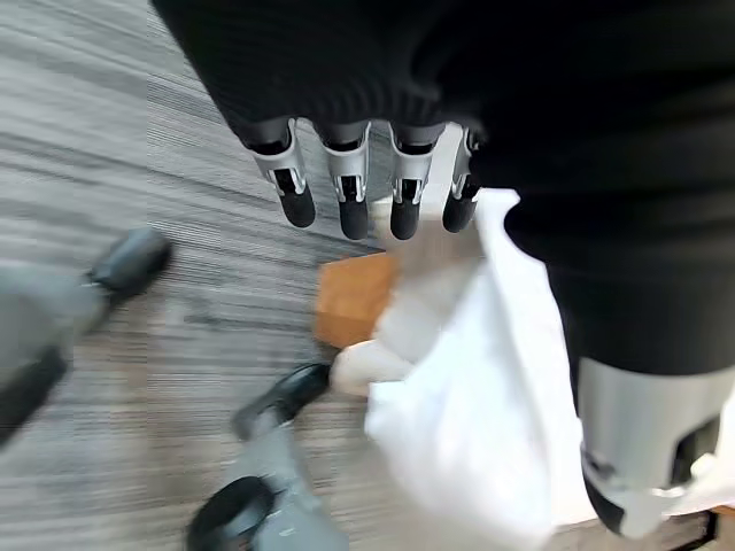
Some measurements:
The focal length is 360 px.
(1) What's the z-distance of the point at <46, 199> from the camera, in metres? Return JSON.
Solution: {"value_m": 0.46}
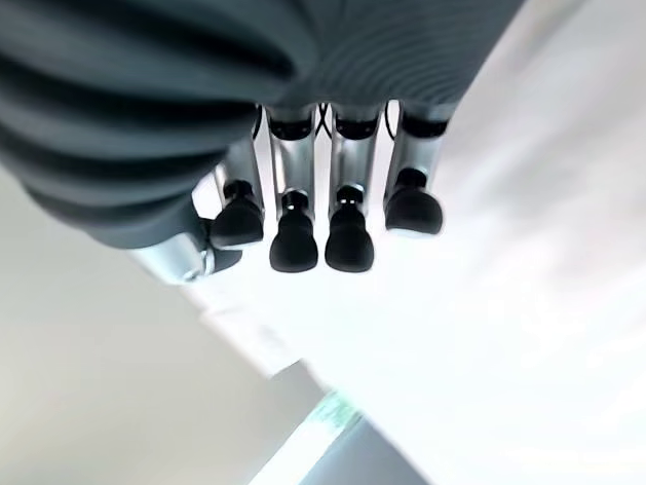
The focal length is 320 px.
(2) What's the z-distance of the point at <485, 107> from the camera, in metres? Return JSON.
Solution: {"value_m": 0.19}
